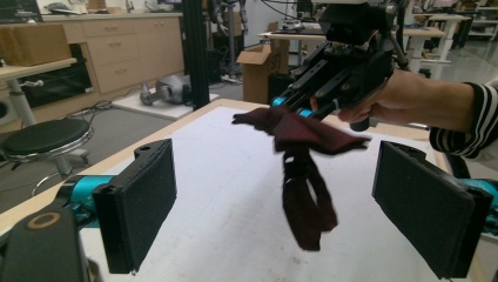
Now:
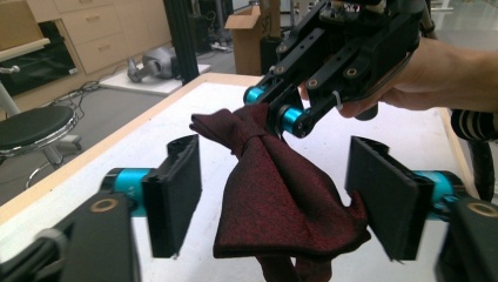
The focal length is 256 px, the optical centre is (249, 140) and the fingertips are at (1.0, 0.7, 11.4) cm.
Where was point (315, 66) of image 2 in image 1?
[320, 84]
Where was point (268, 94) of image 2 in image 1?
[288, 100]
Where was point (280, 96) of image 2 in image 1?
[296, 102]
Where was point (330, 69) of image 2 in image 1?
[331, 85]
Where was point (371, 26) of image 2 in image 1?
[359, 58]
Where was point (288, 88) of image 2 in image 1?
[302, 97]
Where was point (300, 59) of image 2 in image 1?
[310, 79]
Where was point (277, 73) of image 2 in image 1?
[295, 88]
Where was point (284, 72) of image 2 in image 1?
[300, 87]
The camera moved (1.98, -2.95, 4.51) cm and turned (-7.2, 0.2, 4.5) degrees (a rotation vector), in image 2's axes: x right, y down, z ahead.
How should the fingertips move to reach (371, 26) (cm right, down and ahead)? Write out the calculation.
Match in image 1: (359, 58)
Lens distortion: too large to triangulate
Depth ≈ 15.4 cm
Right of the camera ≈ 7.5 cm
Down from the camera ≈ -7.0 cm
From the fingertips = (right, down, depth) − fingertips = (7.5, -7.0, 15.4) − (1.0, 0.7, 11.4) = (6.5, -7.7, 4.0) cm
Is that point where the fingertips would close? no
